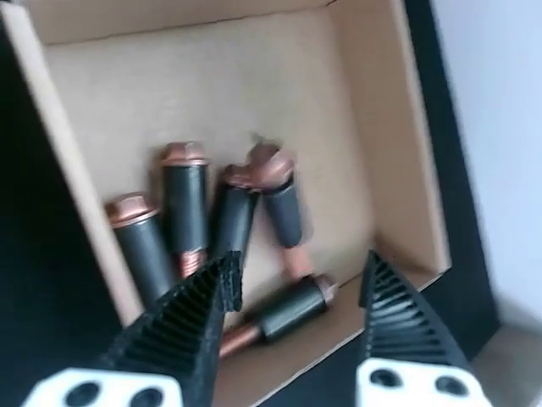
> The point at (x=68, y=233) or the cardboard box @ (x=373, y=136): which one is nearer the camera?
point at (x=68, y=233)
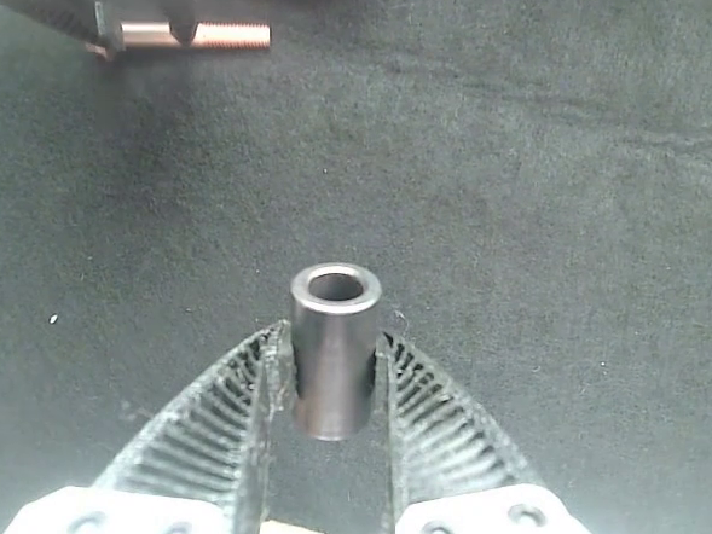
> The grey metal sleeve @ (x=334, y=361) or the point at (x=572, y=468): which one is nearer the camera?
grey metal sleeve @ (x=334, y=361)
